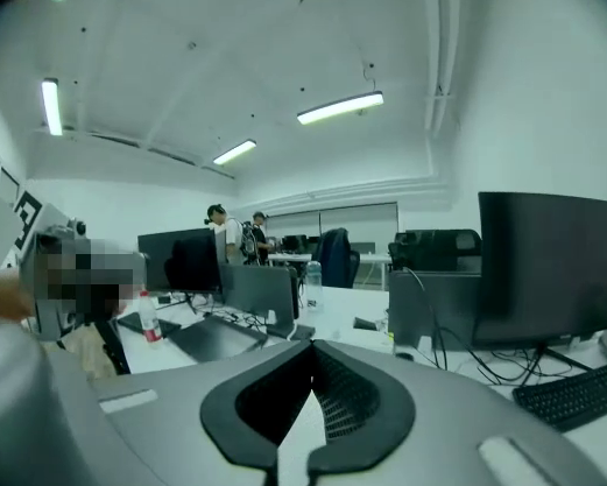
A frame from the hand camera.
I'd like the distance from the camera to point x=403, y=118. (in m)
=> 2.54 m
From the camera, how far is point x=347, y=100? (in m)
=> 1.81 m
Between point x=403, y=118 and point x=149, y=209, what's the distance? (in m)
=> 5.26 m
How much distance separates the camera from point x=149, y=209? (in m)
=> 3.05 m
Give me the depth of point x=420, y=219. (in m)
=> 2.87 m
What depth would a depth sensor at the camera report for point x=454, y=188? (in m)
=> 2.29 m
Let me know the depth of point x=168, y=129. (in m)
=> 2.75 m
